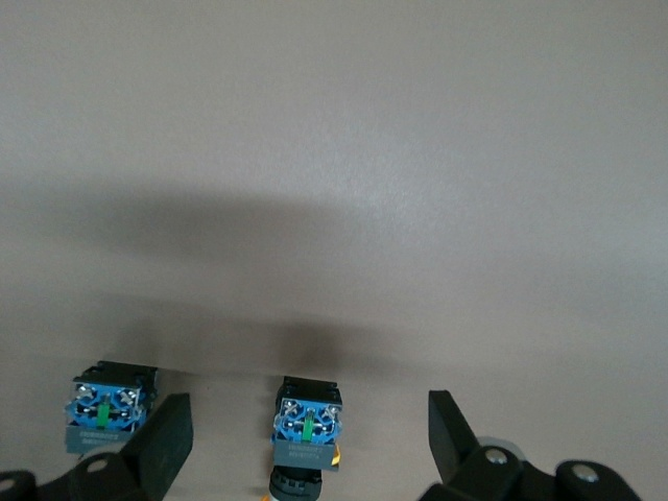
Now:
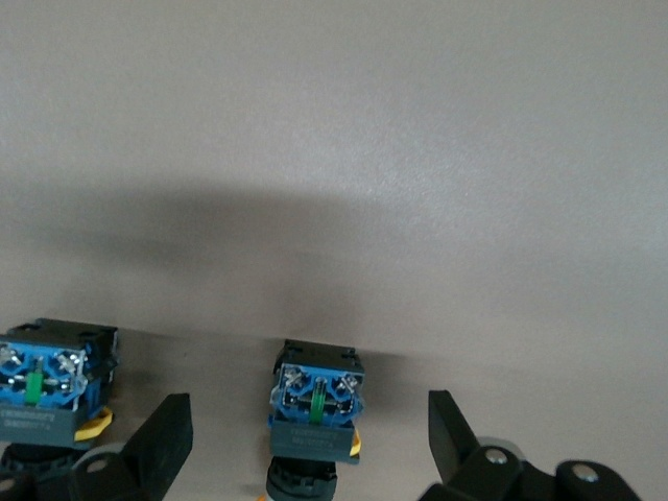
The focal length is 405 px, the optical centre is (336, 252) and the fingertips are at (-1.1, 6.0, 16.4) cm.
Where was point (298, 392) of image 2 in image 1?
[294, 418]
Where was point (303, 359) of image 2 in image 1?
[297, 394]
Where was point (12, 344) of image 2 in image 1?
[87, 384]
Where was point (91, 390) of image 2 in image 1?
[142, 417]
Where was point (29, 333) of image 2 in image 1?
[97, 374]
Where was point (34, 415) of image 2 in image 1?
[103, 435]
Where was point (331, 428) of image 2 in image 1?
[318, 444]
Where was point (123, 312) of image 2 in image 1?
[161, 354]
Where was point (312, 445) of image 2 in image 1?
[304, 457]
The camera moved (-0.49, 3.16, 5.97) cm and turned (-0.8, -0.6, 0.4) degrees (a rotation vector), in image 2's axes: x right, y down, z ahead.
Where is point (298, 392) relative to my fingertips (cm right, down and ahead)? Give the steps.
Match in image 1: (294, 418)
Lens distortion: small
Without the rotation = (294, 418) rotated by (0.8, 0.6, -0.4) degrees = (300, 412)
Parallax in y = 412 − 392 = 20 px
Pixels from centre = 412 − 252 = 160 px
Depth = (focal length × move down − pixels from centre × move ahead) ÷ parallax = (405 × 3.16 − 160 × 5.97) ÷ 20 = (1279.8 − 955.2) ÷ 20 = 324.6 ÷ 20 = 16.2 cm
Right of the camera = (x − centre x) × depth ÷ focal length = (298 − 336) × 16.2 ÷ 405 = -1.5 cm
Down from the camera = (y − centre y) × depth ÷ focal length = (392 − 252) × 16.2 ÷ 405 = 5.6 cm
From the fingertips = (right, down, depth) − fingertips = (-1.5, 5.6, 16.2) − (-1.1, 6.0, 16.4) = (-0.4, -0.4, -0.2) cm
Between the fingers? yes
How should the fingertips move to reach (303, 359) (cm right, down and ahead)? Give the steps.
Match in image 1: (297, 394)
Lens distortion: small
Without the rotation = (297, 394) rotated by (0.8, 0.6, -0.4) degrees = (302, 388)
Parallax in y = 388 − 359 = 29 px
Pixels from centre = 388 − 252 = 136 px
Depth = (focal length × move down − pixels from centre × move ahead) ÷ parallax = (405 × 3.16 − 136 × 5.97) ÷ 29 = (1279.8 − 811.92) ÷ 29 = 467.88 ÷ 29 = 16.1 cm
Right of the camera = (x − centre x) × depth ÷ focal length = (303 − 336) × 16.1 ÷ 405 = -1.3 cm
Down from the camera = (y − centre y) × depth ÷ focal length = (359 − 252) × 16.1 ÷ 405 = 4.3 cm
From the fingertips = (right, down, depth) − fingertips = (-1.3, 4.3, 16.1) − (-1.1, 6.0, 16.4) = (-0.2, -1.7, -0.3) cm
Between the fingers? maybe
